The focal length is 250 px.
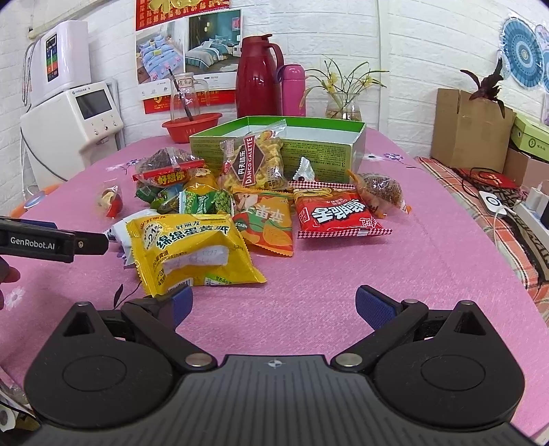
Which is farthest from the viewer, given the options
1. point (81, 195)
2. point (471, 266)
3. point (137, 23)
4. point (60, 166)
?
point (60, 166)

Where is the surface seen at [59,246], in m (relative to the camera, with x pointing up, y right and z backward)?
(-0.017, -0.149, -0.128)

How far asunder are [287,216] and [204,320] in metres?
0.140

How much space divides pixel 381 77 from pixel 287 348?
81.0cm

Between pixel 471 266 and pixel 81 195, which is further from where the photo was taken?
pixel 81 195

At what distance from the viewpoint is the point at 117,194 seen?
0.311 m

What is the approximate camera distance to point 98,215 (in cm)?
33.2

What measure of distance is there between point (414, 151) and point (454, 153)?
0.576 feet

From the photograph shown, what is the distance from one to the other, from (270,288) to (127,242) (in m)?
0.137

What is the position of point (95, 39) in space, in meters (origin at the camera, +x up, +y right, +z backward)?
(0.734, -0.726, -0.623)

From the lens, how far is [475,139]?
1.901 ft

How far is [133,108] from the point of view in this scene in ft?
2.593

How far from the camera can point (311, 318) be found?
0.578 ft

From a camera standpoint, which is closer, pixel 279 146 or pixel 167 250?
pixel 167 250

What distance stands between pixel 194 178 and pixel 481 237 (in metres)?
0.365

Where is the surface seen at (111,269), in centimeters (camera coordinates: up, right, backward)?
(-4.9, -17.4, -22.7)

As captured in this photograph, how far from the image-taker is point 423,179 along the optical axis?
0.383 m

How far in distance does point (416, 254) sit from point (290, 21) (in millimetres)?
761

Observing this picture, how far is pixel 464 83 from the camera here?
61.0cm

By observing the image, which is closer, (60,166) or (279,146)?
(279,146)

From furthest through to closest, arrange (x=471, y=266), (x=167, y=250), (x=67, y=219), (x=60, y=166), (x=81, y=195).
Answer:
(x=60, y=166) → (x=81, y=195) → (x=67, y=219) → (x=471, y=266) → (x=167, y=250)

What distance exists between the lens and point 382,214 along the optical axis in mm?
281

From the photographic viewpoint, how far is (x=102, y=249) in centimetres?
18.3
